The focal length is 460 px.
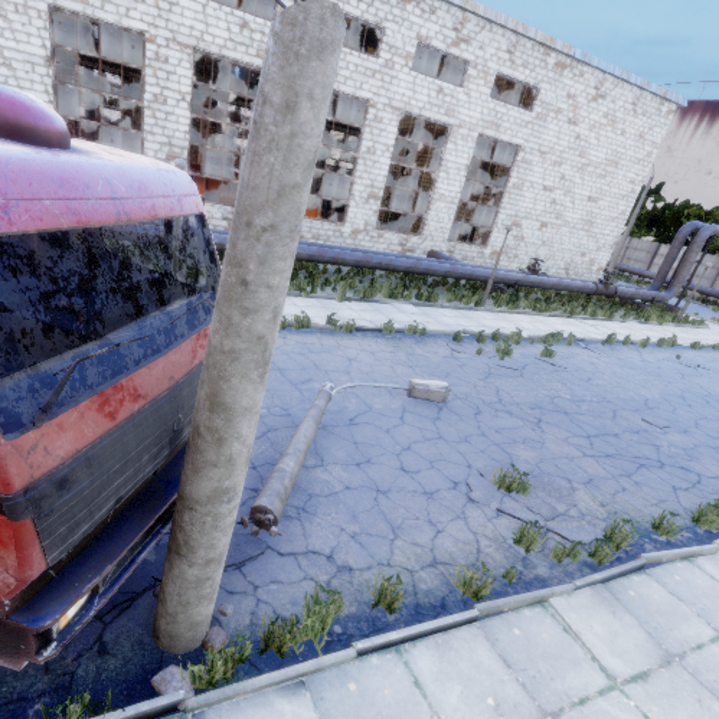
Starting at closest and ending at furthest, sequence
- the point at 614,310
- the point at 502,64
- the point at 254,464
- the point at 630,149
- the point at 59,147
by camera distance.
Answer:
the point at 59,147 → the point at 254,464 → the point at 502,64 → the point at 614,310 → the point at 630,149

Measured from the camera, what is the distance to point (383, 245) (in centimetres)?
2389

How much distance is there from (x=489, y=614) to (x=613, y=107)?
29.8m

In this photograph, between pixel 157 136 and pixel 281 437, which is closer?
pixel 281 437

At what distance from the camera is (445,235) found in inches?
999

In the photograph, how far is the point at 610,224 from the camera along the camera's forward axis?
30.7 meters

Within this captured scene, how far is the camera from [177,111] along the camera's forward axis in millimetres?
17500

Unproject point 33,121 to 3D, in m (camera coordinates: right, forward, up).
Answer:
(-1.99, 2.77, 1.44)

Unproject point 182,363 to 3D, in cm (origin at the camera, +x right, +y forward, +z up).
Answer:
(-141, 357, -4)

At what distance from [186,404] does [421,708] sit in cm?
330

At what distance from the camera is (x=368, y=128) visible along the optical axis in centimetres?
2114

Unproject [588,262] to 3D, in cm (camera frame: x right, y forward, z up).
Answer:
(1453, 3131, 603)

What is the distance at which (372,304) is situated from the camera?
16.7m

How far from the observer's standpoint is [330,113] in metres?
36.9

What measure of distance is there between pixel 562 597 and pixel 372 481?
2.75 meters

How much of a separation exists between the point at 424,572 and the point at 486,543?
118 cm

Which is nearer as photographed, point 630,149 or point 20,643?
point 20,643

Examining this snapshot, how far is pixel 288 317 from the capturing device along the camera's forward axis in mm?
13236

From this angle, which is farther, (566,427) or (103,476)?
(566,427)

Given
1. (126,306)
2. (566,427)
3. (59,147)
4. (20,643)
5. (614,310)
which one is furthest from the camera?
(614,310)

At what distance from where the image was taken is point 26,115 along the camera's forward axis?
273 cm

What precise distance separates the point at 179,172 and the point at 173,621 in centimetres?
385

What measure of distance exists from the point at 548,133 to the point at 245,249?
27462 millimetres
